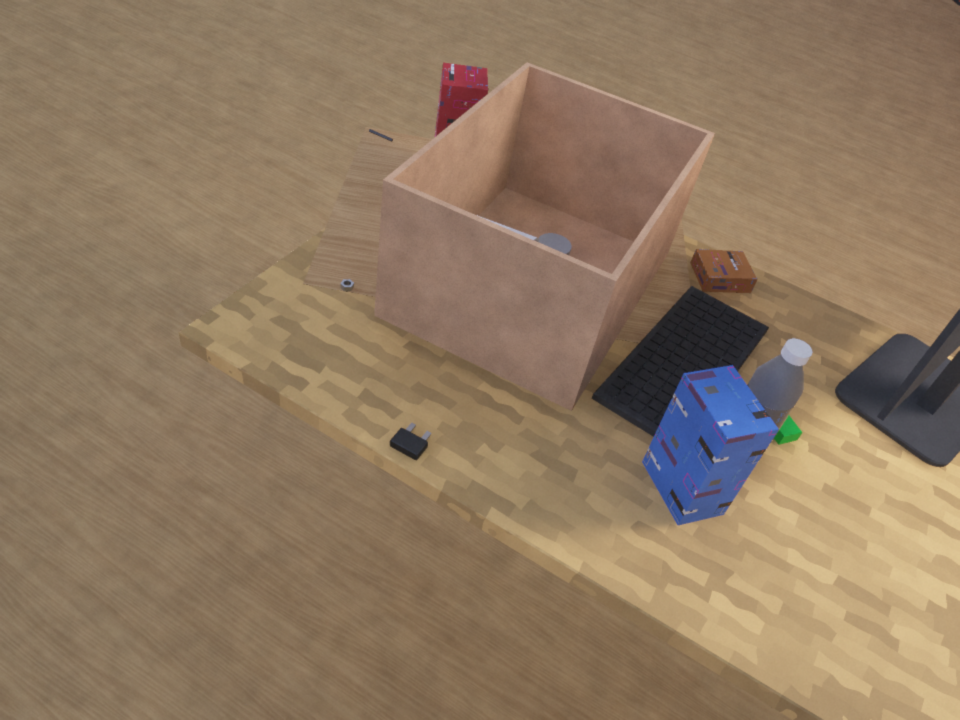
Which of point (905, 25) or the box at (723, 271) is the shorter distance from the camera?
The box at (723, 271).
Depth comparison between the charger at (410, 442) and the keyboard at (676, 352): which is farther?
The keyboard.
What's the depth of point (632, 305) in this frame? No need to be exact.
About 115 cm.
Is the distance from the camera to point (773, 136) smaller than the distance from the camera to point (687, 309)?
No.
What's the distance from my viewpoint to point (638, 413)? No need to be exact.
About 103 cm.
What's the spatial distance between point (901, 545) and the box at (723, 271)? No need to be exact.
About 47 cm.
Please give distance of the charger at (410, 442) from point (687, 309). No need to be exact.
About 48 cm.
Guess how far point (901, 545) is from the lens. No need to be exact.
About 96 cm.
